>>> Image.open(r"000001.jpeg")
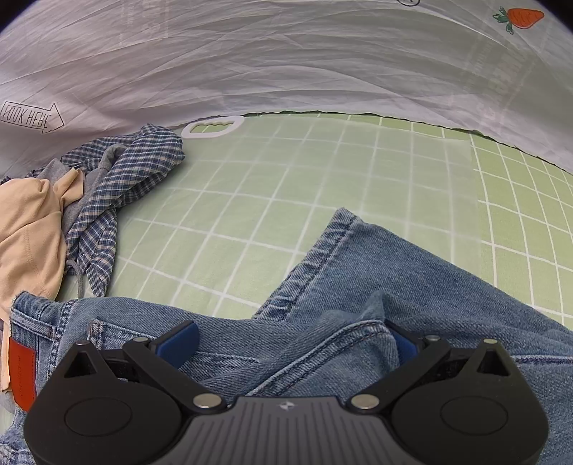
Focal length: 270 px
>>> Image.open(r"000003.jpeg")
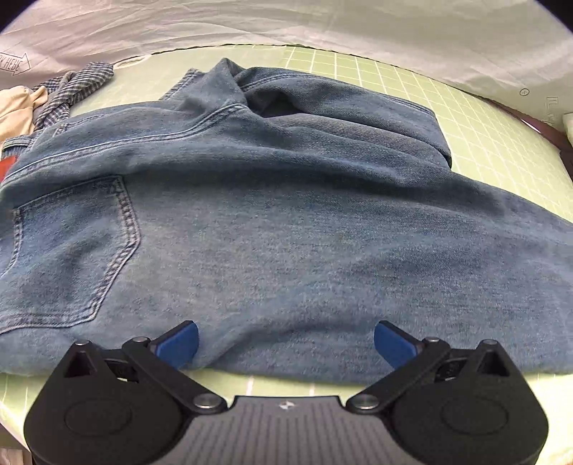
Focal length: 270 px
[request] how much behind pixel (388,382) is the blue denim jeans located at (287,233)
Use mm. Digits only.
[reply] 130
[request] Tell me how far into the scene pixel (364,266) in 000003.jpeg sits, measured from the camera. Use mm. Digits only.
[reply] 197
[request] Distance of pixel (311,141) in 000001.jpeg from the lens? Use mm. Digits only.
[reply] 270
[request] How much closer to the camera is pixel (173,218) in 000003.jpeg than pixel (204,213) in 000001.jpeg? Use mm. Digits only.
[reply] 50
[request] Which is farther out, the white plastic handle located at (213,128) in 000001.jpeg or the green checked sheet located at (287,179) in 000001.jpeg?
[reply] white plastic handle
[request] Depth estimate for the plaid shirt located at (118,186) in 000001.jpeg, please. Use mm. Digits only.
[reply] 238
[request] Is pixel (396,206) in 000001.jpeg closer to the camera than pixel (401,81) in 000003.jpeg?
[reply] yes
